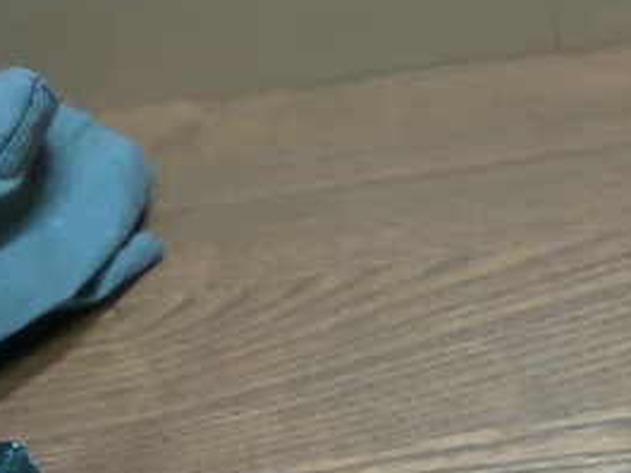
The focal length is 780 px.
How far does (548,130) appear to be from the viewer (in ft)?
1.661

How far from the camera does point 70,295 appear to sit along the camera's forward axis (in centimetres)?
37.3

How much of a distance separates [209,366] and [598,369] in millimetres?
175

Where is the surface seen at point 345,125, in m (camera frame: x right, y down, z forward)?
(0.022, -0.079, 0.551)

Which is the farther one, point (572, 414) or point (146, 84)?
point (146, 84)

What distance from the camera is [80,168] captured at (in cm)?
44.1

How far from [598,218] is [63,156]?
295mm

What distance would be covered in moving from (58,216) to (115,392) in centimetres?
10.4

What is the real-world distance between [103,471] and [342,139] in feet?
0.922

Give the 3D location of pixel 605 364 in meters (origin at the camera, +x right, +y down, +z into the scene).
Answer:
(0.126, 0.056, 0.326)

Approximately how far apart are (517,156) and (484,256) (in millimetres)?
108

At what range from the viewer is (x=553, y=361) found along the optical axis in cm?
33.3

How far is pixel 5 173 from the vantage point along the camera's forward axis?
375 mm

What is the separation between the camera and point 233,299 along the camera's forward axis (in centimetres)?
40.4

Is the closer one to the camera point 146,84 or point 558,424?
point 558,424

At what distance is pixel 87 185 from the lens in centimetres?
43.5

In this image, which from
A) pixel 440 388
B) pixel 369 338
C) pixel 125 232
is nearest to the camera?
pixel 440 388

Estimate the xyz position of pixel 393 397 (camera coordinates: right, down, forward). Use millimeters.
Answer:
(34, 69, 331)

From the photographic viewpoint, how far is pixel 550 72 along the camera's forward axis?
0.581 metres

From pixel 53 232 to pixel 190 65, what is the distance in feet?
0.791

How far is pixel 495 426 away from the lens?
31.0cm

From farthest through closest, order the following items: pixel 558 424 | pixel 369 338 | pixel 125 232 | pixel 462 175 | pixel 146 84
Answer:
pixel 146 84
pixel 462 175
pixel 125 232
pixel 369 338
pixel 558 424
